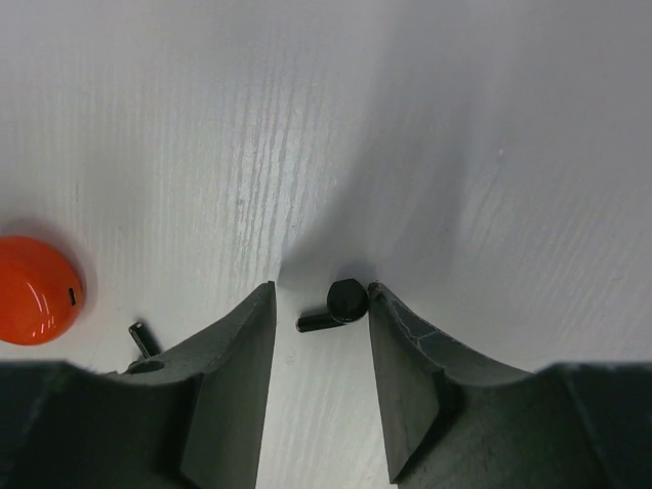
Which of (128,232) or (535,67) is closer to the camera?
(535,67)

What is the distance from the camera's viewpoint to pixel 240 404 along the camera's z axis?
82mm

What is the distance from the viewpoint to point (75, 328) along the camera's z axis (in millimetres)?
186

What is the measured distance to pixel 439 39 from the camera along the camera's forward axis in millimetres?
119

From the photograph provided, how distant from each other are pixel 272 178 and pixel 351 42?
5.2cm

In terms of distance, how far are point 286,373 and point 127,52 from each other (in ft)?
0.451

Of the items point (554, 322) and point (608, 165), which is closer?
point (608, 165)

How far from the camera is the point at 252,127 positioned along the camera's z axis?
13.8 cm

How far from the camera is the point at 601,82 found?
0.381 ft

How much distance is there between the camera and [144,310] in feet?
0.574

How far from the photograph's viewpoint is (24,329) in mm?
164

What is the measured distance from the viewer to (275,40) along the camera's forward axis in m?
0.127

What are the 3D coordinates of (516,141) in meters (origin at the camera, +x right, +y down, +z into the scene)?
(0.060, -0.032, 0.126)

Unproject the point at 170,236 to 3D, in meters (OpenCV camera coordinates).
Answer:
(-0.062, -0.003, 0.159)

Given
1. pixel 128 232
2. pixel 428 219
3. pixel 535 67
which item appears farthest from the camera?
pixel 128 232

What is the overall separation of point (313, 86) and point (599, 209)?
101 mm

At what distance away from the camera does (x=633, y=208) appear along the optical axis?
0.415 feet

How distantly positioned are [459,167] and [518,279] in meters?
0.046

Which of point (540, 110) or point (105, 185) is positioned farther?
point (105, 185)

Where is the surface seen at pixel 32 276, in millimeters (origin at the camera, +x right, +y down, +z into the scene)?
(-117, 13, 158)

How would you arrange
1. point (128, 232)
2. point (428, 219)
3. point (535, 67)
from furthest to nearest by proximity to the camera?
point (128, 232) → point (428, 219) → point (535, 67)

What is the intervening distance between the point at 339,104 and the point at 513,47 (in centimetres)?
5.4

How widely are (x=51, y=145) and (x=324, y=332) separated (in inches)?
5.11
